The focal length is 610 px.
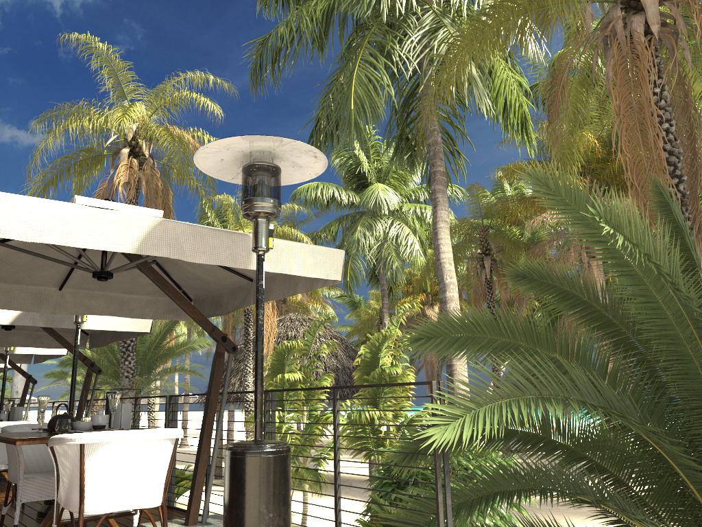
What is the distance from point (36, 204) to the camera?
9.52 feet

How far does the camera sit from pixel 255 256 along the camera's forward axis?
359cm

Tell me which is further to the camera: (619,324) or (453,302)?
(453,302)

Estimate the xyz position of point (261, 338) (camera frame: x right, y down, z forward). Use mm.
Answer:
(-438, 425, 2977)

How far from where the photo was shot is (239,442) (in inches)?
111

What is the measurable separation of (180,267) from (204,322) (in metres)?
0.71

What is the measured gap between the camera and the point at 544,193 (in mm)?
4451

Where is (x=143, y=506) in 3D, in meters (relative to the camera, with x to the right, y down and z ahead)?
(-1.03, 1.27, 3.02)

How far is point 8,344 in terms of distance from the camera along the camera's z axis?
7.77 m

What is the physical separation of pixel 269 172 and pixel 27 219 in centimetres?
116

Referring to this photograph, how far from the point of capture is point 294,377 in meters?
12.2

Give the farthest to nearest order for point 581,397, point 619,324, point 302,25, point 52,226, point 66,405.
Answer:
point 302,25, point 619,324, point 66,405, point 581,397, point 52,226

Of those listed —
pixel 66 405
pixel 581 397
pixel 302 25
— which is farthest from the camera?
pixel 302 25

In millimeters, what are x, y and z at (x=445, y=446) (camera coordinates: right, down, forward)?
(486, 994, 3110)

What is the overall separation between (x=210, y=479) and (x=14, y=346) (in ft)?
15.8

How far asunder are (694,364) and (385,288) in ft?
81.3

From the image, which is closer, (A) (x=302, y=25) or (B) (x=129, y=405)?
(B) (x=129, y=405)

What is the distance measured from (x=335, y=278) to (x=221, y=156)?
116 cm

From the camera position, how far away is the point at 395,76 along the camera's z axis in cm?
1436

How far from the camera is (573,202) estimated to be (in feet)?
14.6

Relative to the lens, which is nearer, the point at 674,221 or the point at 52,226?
the point at 52,226

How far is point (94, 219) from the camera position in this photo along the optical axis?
3055 mm

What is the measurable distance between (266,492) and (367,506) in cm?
789
